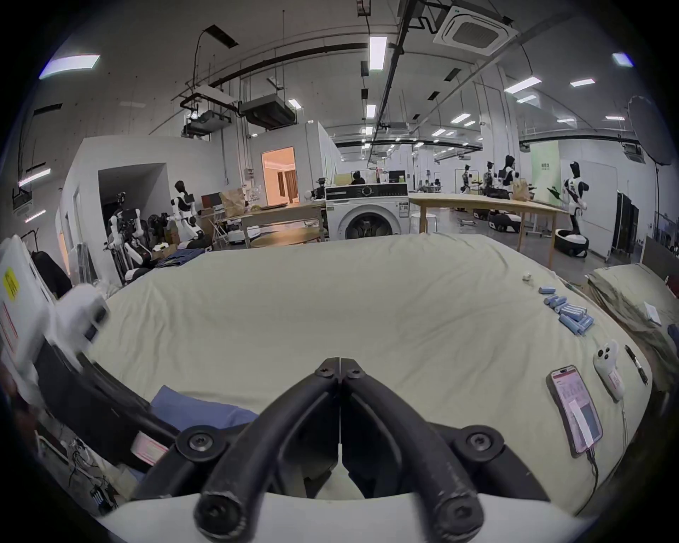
> Estimate the camera's range to the spot at pixel <399, 292>.
1.6 feet
> ok so the spot at pixel <417, 152> and the spot at pixel <212, 216>, which one is further away from the camera in this shot
the spot at pixel <417, 152>
> How far is the spot at pixel <331, 160> from the spot at pixel <435, 398>?
26.5 feet
> Which is closer: the spot at pixel <202, 202>, the spot at pixel <331, 160>?
the spot at pixel <202, 202>
> Give me the direct distance from the spot at pixel <212, 216> to the spot at pixel <399, 292>.
16.4 feet
> Of the spot at pixel <435, 398> and the spot at pixel <324, 102>, which sits deeper in the scene?
the spot at pixel <324, 102>
